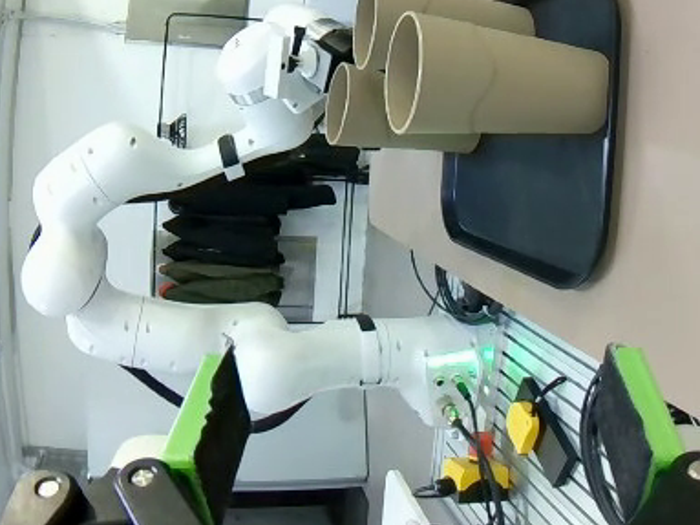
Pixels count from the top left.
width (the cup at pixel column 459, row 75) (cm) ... 7.1
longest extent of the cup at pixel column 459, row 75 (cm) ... 16.9
